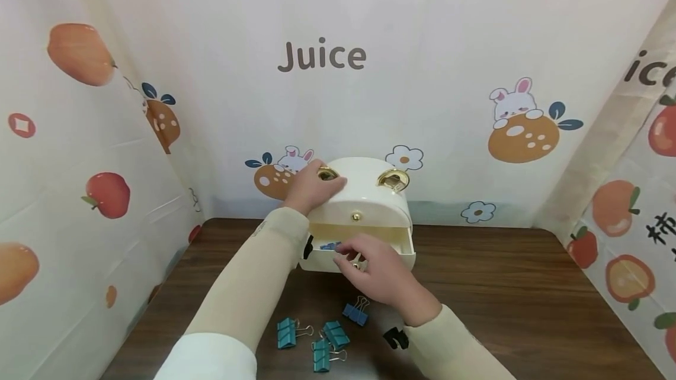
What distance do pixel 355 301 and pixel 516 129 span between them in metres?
0.53

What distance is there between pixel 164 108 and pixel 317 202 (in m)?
0.44

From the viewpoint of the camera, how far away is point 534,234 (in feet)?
2.49

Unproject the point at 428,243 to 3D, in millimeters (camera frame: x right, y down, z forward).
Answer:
(247, 161, 743)

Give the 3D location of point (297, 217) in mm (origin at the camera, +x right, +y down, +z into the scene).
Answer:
(-63, 48, 430)

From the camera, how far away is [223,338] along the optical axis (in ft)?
0.93

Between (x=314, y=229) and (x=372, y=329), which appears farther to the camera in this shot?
(x=314, y=229)

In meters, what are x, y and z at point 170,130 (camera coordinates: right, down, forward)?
(-0.390, -0.155, 0.645)

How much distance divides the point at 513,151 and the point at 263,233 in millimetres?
573

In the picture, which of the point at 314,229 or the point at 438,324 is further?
the point at 314,229

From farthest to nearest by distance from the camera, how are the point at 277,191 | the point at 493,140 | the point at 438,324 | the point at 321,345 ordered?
the point at 277,191, the point at 493,140, the point at 321,345, the point at 438,324

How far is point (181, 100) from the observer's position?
2.008 ft

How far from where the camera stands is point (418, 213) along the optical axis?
76.5cm

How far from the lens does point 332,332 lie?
531 mm

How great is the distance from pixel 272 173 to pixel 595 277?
80.0cm

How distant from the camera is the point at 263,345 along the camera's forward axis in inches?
20.53

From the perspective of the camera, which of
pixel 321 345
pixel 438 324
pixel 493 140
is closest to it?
pixel 438 324

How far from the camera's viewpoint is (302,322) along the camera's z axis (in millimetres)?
573

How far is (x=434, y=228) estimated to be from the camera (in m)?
0.78

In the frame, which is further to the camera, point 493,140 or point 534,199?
point 534,199

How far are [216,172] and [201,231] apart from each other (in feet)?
0.79

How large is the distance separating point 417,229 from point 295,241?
1.539ft

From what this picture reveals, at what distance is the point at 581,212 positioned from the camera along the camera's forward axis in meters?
0.65
